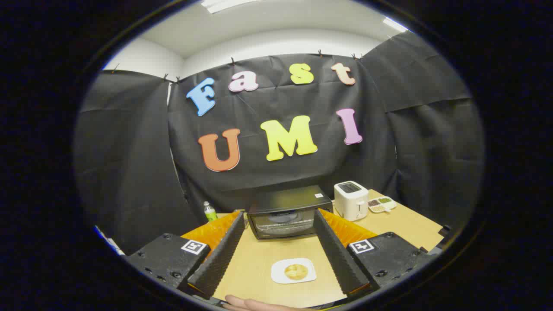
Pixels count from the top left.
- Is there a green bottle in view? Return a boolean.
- true
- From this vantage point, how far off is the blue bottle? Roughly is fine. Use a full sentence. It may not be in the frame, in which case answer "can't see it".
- can't see it
